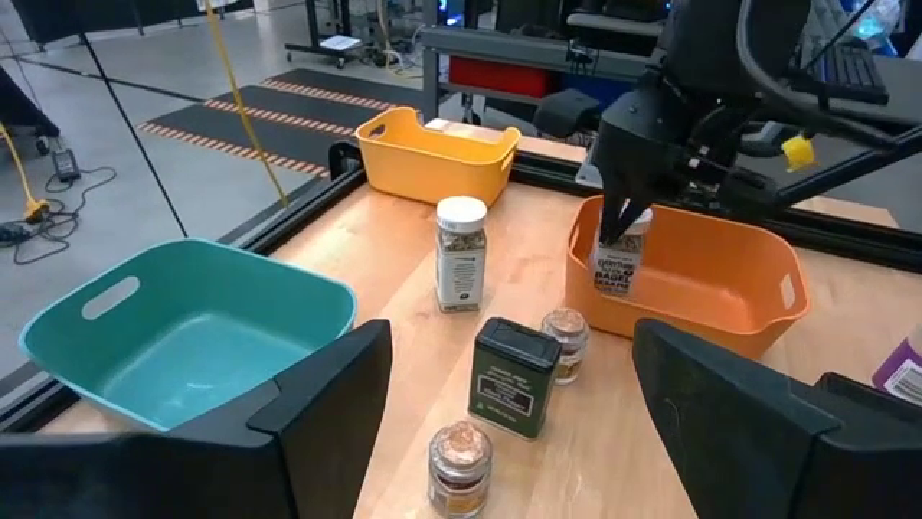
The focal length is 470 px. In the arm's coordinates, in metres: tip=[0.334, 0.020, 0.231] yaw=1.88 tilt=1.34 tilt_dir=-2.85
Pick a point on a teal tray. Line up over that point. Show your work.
Teal tray: pixel (203, 316)
Spot straight below the gripper: below the image
Error right in the image: about -0.236 m
Error up in the image: about 0.250 m
Image right, in the arm's axes = (cos(yaw), sin(yaw)) = (cos(1.88), sin(1.88)) = (-0.304, 0.953)
Image up, in the arm's axes = (-sin(yaw), cos(yaw)) = (-0.953, -0.304)
Move = error right * image right + error up * image up = -0.236 * (-0.304, 0.953) + 0.250 * (-0.953, -0.304) = (-0.167, -0.301) m
New position = tip + move = (0.334, 0.020) + (-0.167, -0.301) = (0.167, -0.281) m
Length of the move = sqrt((-0.167)^2 + (-0.301)^2) = 0.344 m
Lined up before moving (within 0.02 m)? 0.344 >= 0.02, so no
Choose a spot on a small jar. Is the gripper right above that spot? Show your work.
Small jar: pixel (458, 446)
Spot straight below the gripper: below the image
Error right in the image: about -0.001 m
Error up in the image: about 0.095 m
Image right, in the arm's axes = (cos(yaw), sin(yaw)) = (cos(1.88), sin(1.88)) = (-0.304, 0.953)
Image up, in the arm's axes = (-sin(yaw), cos(yaw)) = (-0.953, -0.304)
Move = error right * image right + error up * image up = -0.001 * (-0.304, 0.953) + 0.095 * (-0.953, -0.304) = (-0.090, -0.030) m
New position = tip + move = (0.334, 0.020) + (-0.090, -0.030) = (0.244, -0.010) m
Length of the move = sqrt((-0.090)^2 + (-0.030)^2) = 0.095 m
Lined up (within 0.02 m)? 0.095 >= 0.02, so no
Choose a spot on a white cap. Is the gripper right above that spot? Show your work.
White cap: pixel (458, 209)
Spot straight below the gripper: below the image
Error right in the image: about -0.008 m
Error up in the image: about 0.290 m
Image right, in the arm's axes = (cos(yaw), sin(yaw)) = (cos(1.88), sin(1.88)) = (-0.304, 0.953)
Image up, in the arm's axes = (-sin(yaw), cos(yaw)) = (-0.953, -0.304)
Move = error right * image right + error up * image up = -0.008 * (-0.304, 0.953) + 0.290 * (-0.953, -0.304) = (-0.274, -0.096) m
New position = tip + move = (0.334, 0.020) + (-0.274, -0.096) = (0.060, -0.076) m
Length of the move = sqrt((-0.274)^2 + (-0.096)^2) = 0.290 m
Lined up (within 0.02 m)? 0.290 >= 0.02, so no
